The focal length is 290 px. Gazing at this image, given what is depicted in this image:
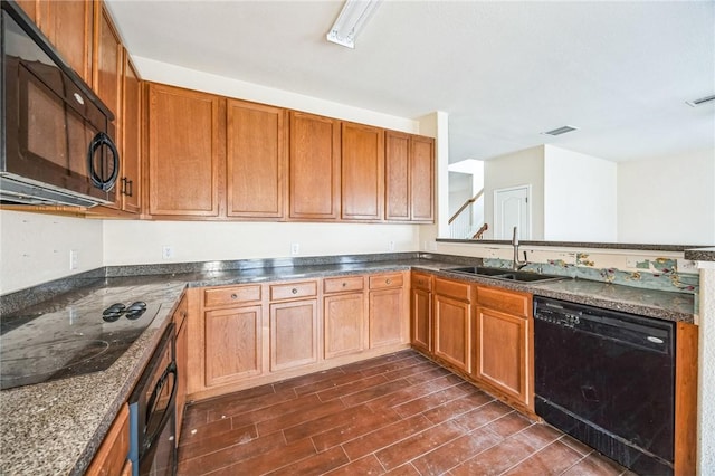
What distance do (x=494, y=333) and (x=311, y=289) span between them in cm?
148

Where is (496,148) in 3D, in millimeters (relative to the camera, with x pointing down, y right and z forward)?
(-1522, 2353, 4969)

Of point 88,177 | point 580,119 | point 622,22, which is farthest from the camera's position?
point 580,119

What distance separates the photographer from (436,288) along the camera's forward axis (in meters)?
2.71

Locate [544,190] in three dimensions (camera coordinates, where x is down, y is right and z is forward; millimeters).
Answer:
(-771, 3037, 4766)

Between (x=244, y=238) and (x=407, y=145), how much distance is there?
2016 mm

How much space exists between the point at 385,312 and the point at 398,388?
722mm

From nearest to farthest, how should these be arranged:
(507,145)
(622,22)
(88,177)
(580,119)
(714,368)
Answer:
(88,177) < (714,368) < (622,22) < (580,119) < (507,145)

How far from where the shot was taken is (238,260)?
8.96ft

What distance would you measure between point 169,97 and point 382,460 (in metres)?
2.84

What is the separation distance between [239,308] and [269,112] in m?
1.67

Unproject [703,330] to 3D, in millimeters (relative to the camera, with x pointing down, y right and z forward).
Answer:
(406, 1525, 1295)

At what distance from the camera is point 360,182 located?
119 inches

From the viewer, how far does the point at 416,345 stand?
2.99m

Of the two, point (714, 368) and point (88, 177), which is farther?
point (714, 368)

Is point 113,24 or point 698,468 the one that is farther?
point 113,24

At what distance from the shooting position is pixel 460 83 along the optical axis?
9.13 ft

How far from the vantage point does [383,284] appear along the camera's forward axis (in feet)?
9.44

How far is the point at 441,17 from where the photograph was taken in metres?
1.91

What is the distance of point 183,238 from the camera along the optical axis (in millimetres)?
2549

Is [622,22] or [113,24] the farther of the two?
[622,22]

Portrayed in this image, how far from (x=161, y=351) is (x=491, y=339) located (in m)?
2.09

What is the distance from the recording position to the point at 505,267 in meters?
2.76
